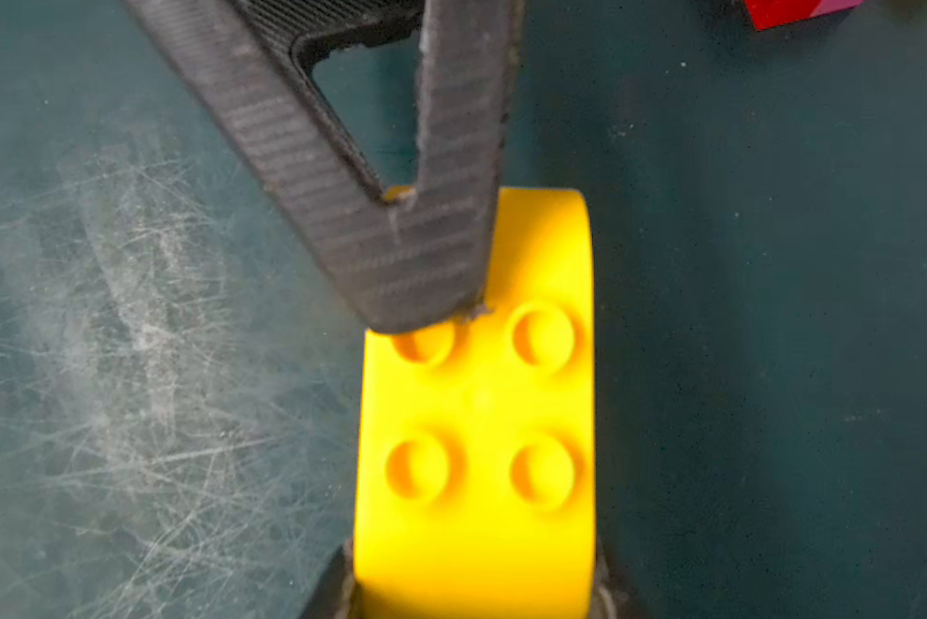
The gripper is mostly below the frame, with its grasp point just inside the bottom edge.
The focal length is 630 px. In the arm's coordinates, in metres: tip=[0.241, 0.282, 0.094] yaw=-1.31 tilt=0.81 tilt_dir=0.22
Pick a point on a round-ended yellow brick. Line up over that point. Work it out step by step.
Round-ended yellow brick: at (477, 450)
Spot straight below the gripper: (455, 586)
Error right in the picture ~ 0.003 m
Error up in the picture ~ 0.018 m
Picture right, in the arm's axes = (cos(yaw), sin(yaw)) = (cos(-1.31), sin(-1.31)) = (0.258, -0.966)
Picture up, in the arm's axes = (-sin(yaw), cos(yaw)) = (0.966, 0.258)
Move = error right * picture right + error up * picture up = 0.003 * (0.258, -0.966) + 0.018 * (0.966, 0.258) = (0.018, 0.002) m
New position = tip + move = (0.241, 0.282) + (0.018, 0.002) = (0.259, 0.284) m
Length of the move = sqrt(0.018**2 + 0.002**2) = 0.018 m
Already lined up (within 0.02 m)? 0.018 < 0.02, so yes
